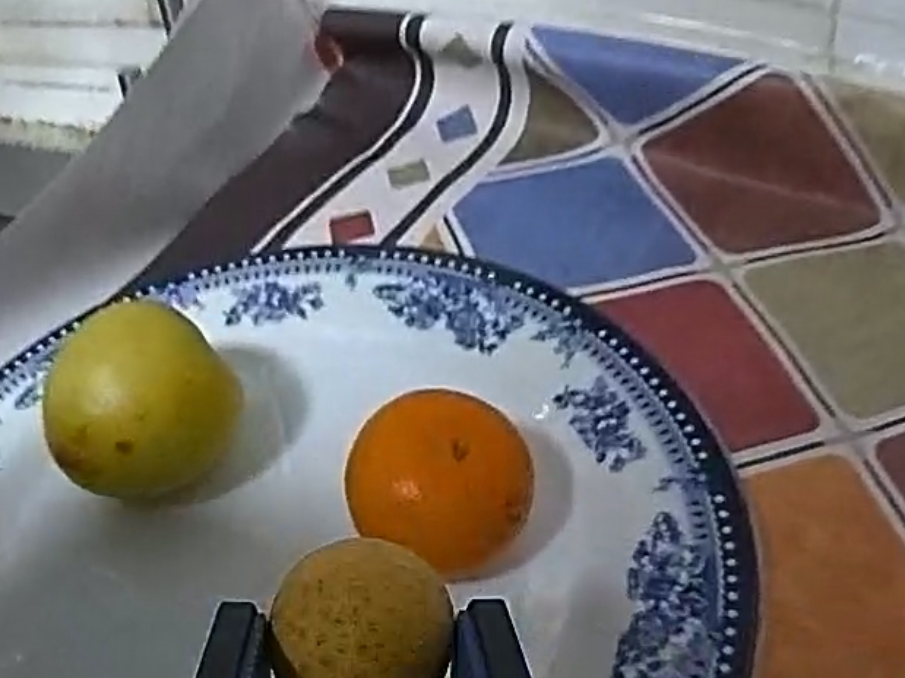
1. Because of the large yellow-green fruit located at x=139, y=411, which side of the frame is the risky lane, right or left?
A) right
B) left
B) left
2. If a vertical line swept across the image from left to right, which would it hit last: the tangerine located at x=439, y=471 or the large yellow-green fruit located at x=139, y=411?
A) the tangerine
B) the large yellow-green fruit
A) the tangerine
